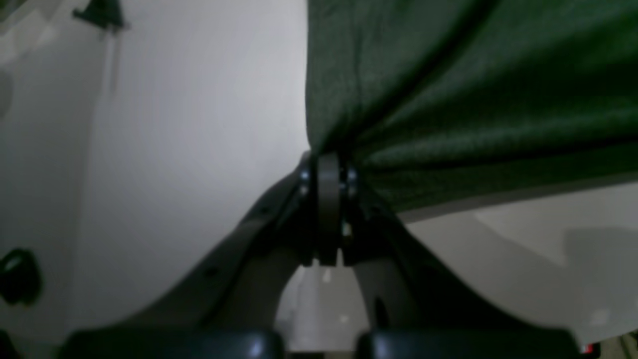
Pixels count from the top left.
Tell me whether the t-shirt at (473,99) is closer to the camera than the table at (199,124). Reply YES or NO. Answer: YES.
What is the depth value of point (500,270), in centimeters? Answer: 13.8
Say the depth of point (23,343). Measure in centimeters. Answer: 42.8
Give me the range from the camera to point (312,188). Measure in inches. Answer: 4.0
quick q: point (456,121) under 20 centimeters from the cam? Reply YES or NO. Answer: YES.
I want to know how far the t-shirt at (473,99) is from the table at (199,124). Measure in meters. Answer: 0.191
